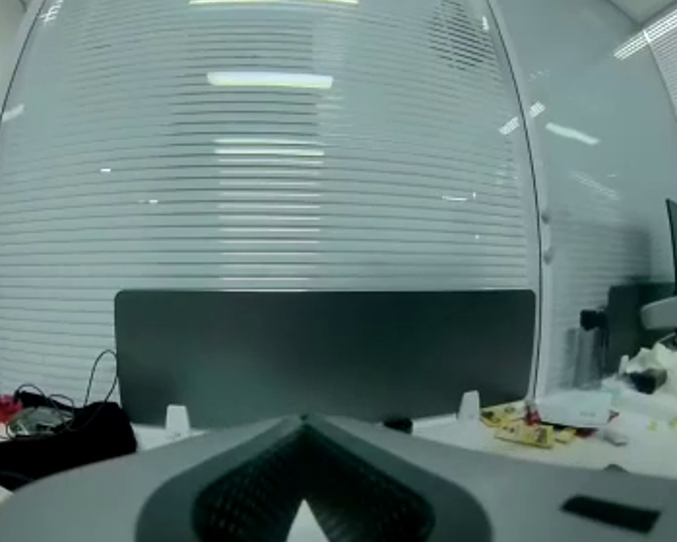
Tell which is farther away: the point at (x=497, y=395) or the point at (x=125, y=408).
point at (x=497, y=395)
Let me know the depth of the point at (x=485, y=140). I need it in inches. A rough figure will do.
23
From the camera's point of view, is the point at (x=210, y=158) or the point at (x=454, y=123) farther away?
point at (x=454, y=123)
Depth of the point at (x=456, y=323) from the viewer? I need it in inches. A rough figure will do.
20
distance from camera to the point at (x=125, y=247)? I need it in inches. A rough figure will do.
17
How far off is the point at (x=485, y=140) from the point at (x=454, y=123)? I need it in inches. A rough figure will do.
3
